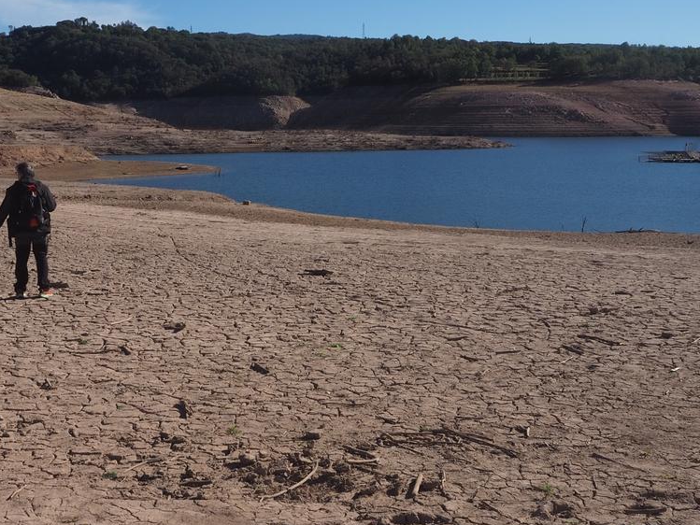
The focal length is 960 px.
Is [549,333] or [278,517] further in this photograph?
[549,333]

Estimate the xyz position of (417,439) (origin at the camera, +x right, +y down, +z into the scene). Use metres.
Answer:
(0.40, 1.06, 5.79)

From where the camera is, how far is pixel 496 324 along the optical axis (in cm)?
871

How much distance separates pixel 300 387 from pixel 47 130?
4630cm

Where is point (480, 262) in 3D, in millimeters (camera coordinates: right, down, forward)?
(1724, -7, 12713)

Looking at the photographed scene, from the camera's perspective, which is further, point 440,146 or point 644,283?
point 440,146

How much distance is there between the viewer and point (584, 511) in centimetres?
486

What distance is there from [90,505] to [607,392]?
12.2ft

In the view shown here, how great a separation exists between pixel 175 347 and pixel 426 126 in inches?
2726

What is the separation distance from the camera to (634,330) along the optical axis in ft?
28.4

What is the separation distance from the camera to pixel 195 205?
74.4 feet

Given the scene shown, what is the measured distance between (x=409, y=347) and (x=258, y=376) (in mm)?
1495

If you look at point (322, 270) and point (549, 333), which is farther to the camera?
point (322, 270)

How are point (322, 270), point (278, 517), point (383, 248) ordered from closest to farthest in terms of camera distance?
point (278, 517) → point (322, 270) → point (383, 248)

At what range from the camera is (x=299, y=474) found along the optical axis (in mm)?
5241

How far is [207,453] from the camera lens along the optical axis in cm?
550

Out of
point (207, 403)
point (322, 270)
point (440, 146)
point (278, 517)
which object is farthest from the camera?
point (440, 146)

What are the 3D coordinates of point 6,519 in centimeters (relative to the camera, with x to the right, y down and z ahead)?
(-164, 123, 453)

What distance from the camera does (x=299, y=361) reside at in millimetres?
7375

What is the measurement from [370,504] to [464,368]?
101 inches

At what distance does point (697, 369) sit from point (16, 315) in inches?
227

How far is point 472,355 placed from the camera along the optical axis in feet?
25.1

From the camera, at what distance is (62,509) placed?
468 cm
